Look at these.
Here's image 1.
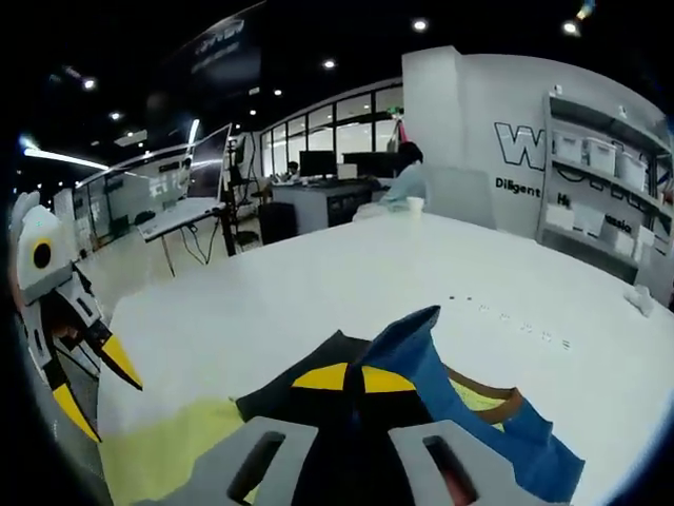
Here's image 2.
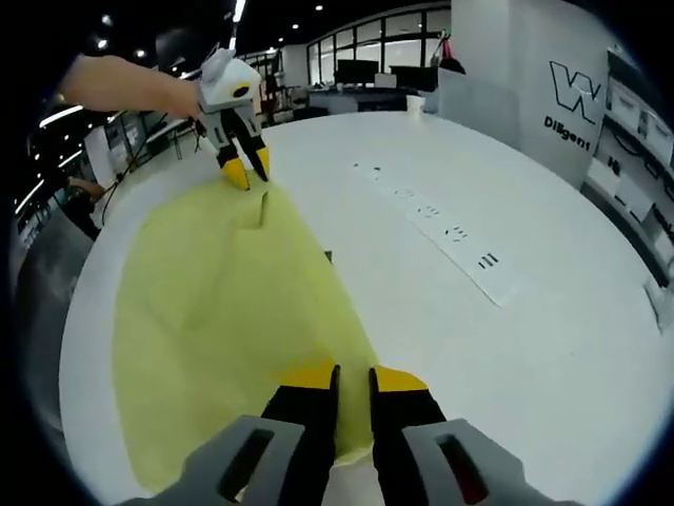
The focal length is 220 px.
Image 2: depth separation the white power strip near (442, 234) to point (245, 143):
0.05 m.
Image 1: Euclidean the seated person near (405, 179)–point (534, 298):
1.75 m.
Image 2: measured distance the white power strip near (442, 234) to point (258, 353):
0.19 m.
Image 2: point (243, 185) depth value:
0.26 m.
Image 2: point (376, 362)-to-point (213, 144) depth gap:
0.09 m.
